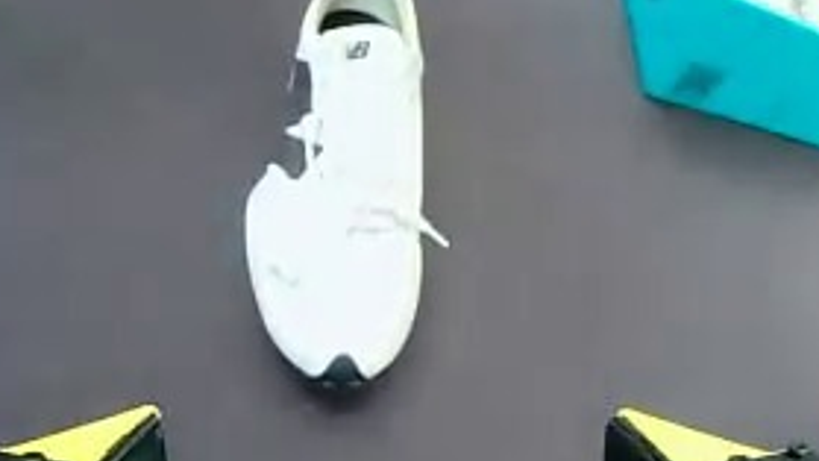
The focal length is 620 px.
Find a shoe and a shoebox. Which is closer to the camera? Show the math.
Shoe: at (336, 224), depth ≈ 33.9 cm
Shoebox: at (720, 54), depth ≈ 47.1 cm
Comparison: 33.9 < 47.1
Closer to the camera: shoe
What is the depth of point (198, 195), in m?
0.411
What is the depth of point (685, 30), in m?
0.473
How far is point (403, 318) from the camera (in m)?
0.339
